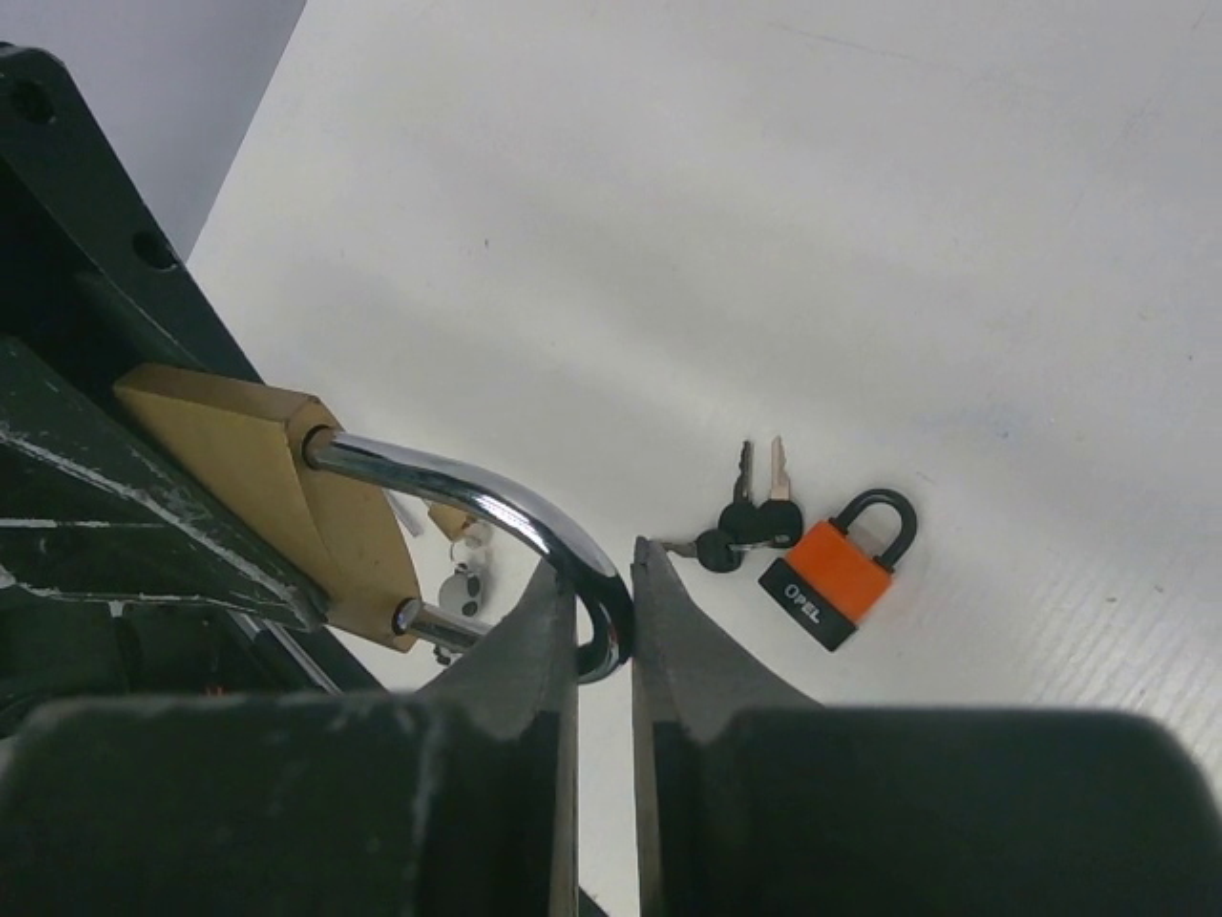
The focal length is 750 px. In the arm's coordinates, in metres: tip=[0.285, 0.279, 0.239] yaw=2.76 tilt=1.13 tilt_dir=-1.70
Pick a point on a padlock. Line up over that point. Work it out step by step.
Padlock: pixel (825, 583)
Where the gripper would land: (606, 555)
Offset right in the picture ≈ 0.000 m
Offset up in the picture ≈ 0.001 m
Picture right, in the arm's axes = (cos(yaw), sin(yaw)) = (cos(2.76), sin(2.76)) = (-0.928, 0.372)
Picture up, in the arm's axes = (-sin(yaw), cos(yaw)) = (-0.372, -0.928)
Move = offset right · picture right + offset up · picture up = 0.000 · (-0.928, 0.372) + 0.001 · (-0.372, -0.928) = (0.000, -0.001) m
New position = tip + move = (0.285, 0.279) + (0.000, -0.001) = (0.285, 0.278) m
Distance to move = √(0.000² + (-0.001)²) = 0.001 m
Lined up before the move (within 0.02 m)? 0.001 < 0.02, so yes
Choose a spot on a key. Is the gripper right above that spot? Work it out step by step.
Key: pixel (783, 524)
Where the gripper would land: (606, 555)
Offset right in the picture ≈ -0.021 m (as if seen from straight overhead; perspective puts the point's pixel right of the landing spot)
Offset up in the picture ≈ 0.029 m
Picture right, in the arm's axes = (cos(yaw), sin(yaw)) = (cos(2.76), sin(2.76)) = (-0.928, 0.372)
Picture up, in the arm's axes = (-sin(yaw), cos(yaw)) = (-0.372, -0.928)
Move = offset right · picture right + offset up · picture up = -0.021 · (-0.928, 0.372) + 0.029 · (-0.372, -0.928) = (0.009, -0.035) m
New position = tip + move = (0.285, 0.279) + (0.009, -0.035) = (0.294, 0.244) m
Distance to move = √(0.009² + (-0.035)²) = 0.036 m
Lined up (within 0.02 m)? 0.036 ≥ 0.02, so no
